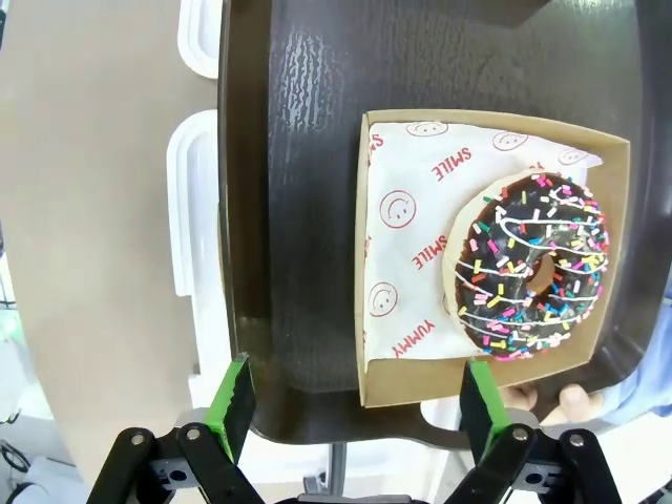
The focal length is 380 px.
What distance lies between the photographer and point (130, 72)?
31.1 centimetres

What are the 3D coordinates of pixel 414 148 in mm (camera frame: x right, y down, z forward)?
(30, -43, 139)

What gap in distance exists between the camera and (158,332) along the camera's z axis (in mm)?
395

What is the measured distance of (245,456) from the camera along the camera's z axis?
45.8cm

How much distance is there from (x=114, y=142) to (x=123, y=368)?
26.5 centimetres

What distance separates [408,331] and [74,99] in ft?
1.298

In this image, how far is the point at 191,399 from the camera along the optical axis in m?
0.428

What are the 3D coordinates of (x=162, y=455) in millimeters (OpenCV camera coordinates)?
(-47, 52, 85)

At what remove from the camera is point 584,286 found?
0.487ft

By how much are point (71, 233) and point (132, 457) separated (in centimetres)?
37.0

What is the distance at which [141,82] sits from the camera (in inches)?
12.43

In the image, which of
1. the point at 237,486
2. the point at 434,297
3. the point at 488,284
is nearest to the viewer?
the point at 237,486

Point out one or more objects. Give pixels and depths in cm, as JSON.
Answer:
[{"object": "sprinkle donut", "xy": [530, 269], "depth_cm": 13.5}, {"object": "carton", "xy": [414, 382], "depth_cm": 16.4}]

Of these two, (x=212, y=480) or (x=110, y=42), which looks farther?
(x=110, y=42)

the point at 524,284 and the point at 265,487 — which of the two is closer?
the point at 524,284

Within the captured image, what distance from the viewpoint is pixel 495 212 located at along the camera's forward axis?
5.06 inches

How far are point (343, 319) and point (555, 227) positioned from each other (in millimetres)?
110

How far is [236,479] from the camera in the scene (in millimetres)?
75
